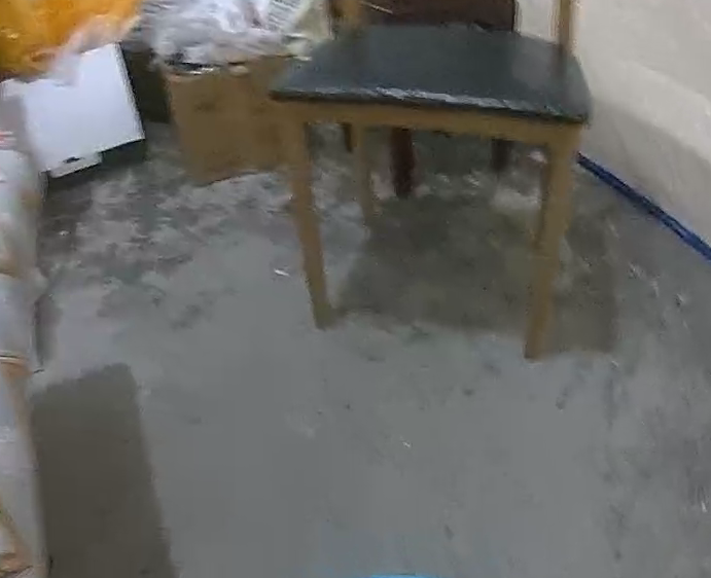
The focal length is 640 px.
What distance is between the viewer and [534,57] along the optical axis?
2.865 feet

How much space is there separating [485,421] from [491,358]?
0.130 metres

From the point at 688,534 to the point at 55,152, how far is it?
1.638 m

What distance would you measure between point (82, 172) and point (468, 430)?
1291 mm

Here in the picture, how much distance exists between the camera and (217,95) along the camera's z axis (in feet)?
4.512

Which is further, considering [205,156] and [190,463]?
[205,156]

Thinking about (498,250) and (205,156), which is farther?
(205,156)

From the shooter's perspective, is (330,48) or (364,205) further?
(364,205)

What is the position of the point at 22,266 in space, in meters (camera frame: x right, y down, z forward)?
(-0.290, -0.031, 0.506)

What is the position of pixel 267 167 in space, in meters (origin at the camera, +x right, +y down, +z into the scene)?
(-0.209, -0.302, 1.524)

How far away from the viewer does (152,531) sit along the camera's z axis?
0.753m

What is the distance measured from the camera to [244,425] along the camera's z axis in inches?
35.06

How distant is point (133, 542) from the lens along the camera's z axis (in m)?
0.738

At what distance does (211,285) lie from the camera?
116.6 cm

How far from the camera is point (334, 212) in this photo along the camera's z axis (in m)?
1.345

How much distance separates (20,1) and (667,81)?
1.553 m

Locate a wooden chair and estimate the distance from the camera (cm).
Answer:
(449, 82), 78.6 cm

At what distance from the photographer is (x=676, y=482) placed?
76.7cm
